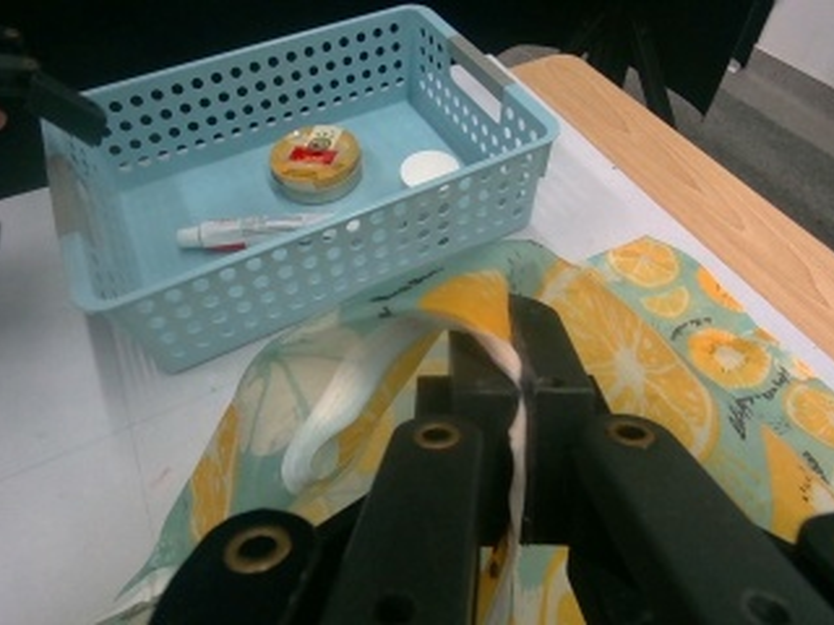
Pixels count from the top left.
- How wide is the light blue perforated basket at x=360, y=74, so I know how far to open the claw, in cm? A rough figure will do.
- About 30 centimetres.
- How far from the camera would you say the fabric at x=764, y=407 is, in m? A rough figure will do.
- About 0.31 metres.
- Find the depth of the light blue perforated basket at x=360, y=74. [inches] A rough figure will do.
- About 19 inches.
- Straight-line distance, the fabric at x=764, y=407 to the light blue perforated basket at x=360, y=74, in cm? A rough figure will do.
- About 39 centimetres.
